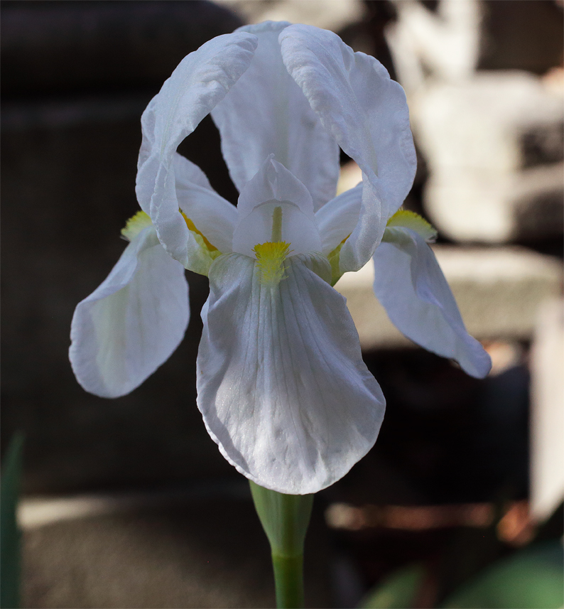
distance from camera to the white iris flower? Use millimetres. Just the number. -> 199
Relative to the camera, is the green flower stalk nearer than pixel x=263, y=438? (yes/no) -> No.
the depth at the drooping fall petal at x=284, y=375? Use millimetres. Just the number. -> 183
how far away is the drooping fall petal at x=284, y=375 from the iris petal at x=356, y=125
Use millimetres. Just the number. -> 57
Tell me the distance between the green flower stalk at x=285, y=539 and the white iris flower at x=273, y=253. Use millimetres. Just the number. -> 68
Depth reading at the iris petal at x=356, y=125? Use millimetres. Just the number. -> 191
Depth reading at pixel x=320, y=478? Use millimetres. Just the number. -> 178
